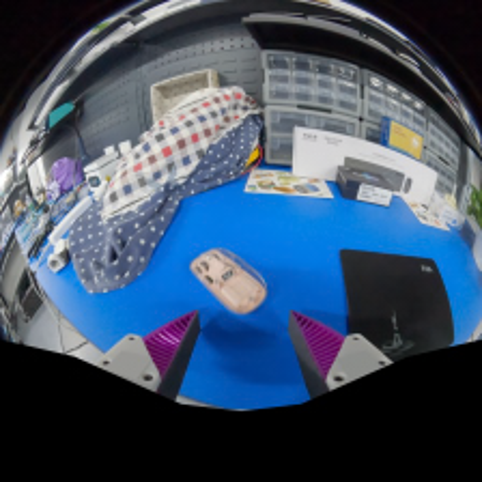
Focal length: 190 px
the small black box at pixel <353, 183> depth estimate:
372 mm.
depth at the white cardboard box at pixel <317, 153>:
432 mm.
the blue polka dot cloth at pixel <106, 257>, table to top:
132 mm.
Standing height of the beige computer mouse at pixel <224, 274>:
22 mm.
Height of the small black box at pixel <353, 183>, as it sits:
54 mm.
